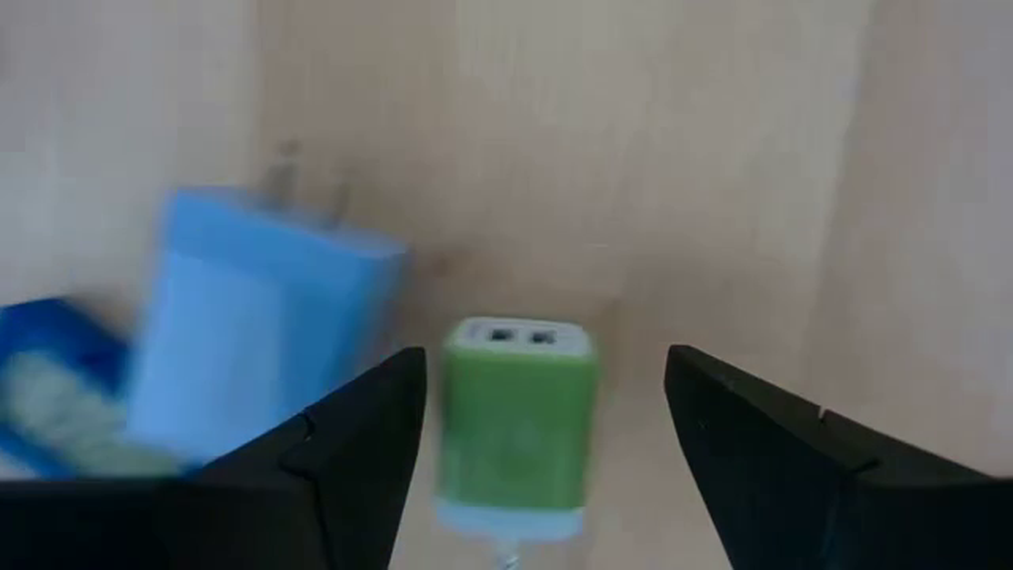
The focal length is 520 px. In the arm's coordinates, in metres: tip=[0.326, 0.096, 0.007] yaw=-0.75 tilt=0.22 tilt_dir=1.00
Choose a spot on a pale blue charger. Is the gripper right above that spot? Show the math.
Pale blue charger: pixel (246, 342)
Spot straight below the gripper: (554, 369)
Gap right in the image ≈ -0.063 m
Gap up in the image ≈ 0.007 m
Image right, in the arm's axes = (cos(yaw), sin(yaw)) = (cos(-0.75), sin(-0.75)) = (0.732, -0.682)
Image up, in the arm's axes = (-sin(yaw), cos(yaw)) = (0.682, 0.732)
Move = gap right × image right + gap up × image up = -0.063 × (0.732, -0.682) + 0.007 × (0.682, 0.732) = (-0.041, 0.048) m
Goal = tip + move = (0.326, 0.096) + (-0.041, 0.048) = (0.285, 0.144) m
Distance to move = √((-0.041)² + 0.048²) = 0.063 m
Lined up (within 0.02 m)? 0.063 ≥ 0.02, so no
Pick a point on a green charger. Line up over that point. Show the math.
Green charger: pixel (515, 426)
Spot straight below the gripper: (554, 369)
Gap right in the image ≈ -0.008 m
Gap up in the image ≈ -0.007 m
Image right, in the arm's axes = (cos(yaw), sin(yaw)) = (cos(-0.75), sin(-0.75)) = (0.732, -0.682)
Image up, in the arm's axes = (-sin(yaw), cos(yaw)) = (0.682, 0.732)
Move = gap right × image right + gap up × image up = -0.008 × (0.732, -0.682) + (-0.007) × (0.682, 0.732) = (-0.011, 0.000) m
Goal = tip + move = (0.326, 0.096) + (-0.011, 0.000) = (0.315, 0.096) m
Distance to move = √((-0.011)² + 0.000²) = 0.011 m
Lined up to begin with (within 0.02 m)? 0.011 < 0.02, so yes
